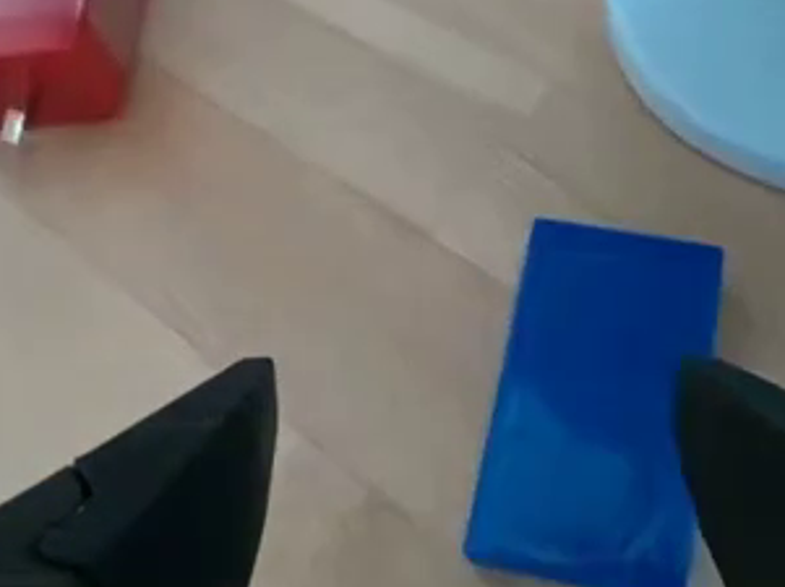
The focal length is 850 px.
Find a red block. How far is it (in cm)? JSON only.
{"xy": [19, 48], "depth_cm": 18.7}
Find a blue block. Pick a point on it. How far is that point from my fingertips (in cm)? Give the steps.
Where the fingertips would meet: pixel (488, 394), depth ≈ 10.9 cm
Blue block: pixel (580, 520), depth ≈ 13.5 cm
Forward = object depth - fingertip depth = 13.5 - 10.9 = 2.6 cm
Right of the fingertips ≈ 1.7 cm
Down from the fingertips ≈ 2.5 cm
Total distance = √(forward² + right² + down²) = √(2.6² + 1.7² + 2.5²) = 4.0 cm
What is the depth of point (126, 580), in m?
0.063
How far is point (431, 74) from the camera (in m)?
0.196
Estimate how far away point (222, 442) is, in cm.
8.3
